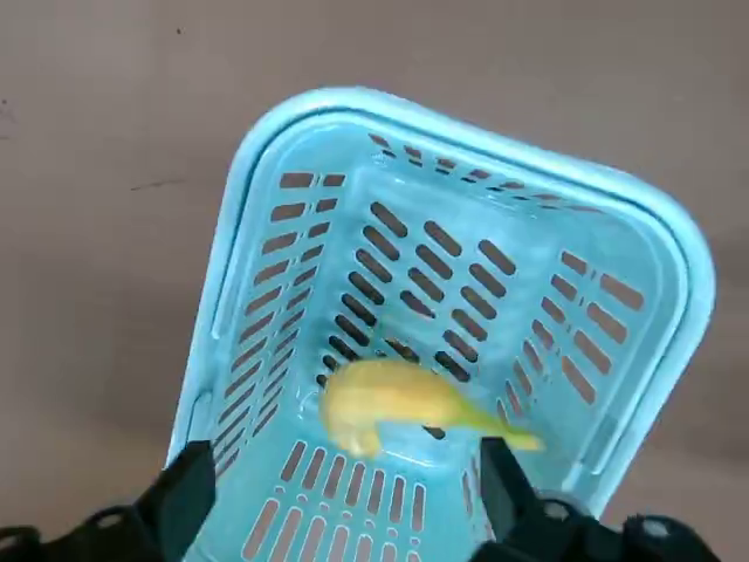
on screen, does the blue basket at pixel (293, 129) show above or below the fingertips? Above.
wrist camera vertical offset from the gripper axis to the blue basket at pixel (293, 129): Up: 11 cm.
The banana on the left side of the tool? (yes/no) No.
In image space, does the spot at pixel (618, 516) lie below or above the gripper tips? Below.
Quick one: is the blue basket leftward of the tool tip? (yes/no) Yes.
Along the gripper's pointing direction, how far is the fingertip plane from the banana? 12 cm.
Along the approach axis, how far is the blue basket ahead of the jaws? 4 cm.
